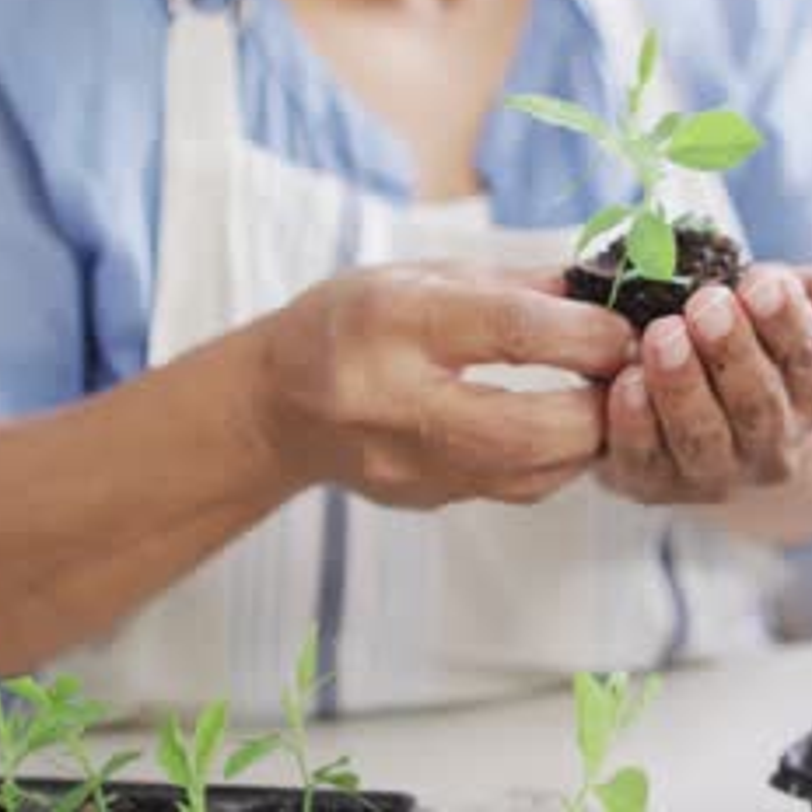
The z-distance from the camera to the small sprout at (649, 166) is 1.4 m.
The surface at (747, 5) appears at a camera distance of 1.8 m.
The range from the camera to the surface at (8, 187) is 1.6 m.
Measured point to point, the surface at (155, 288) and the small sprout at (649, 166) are 0.4 m apart.
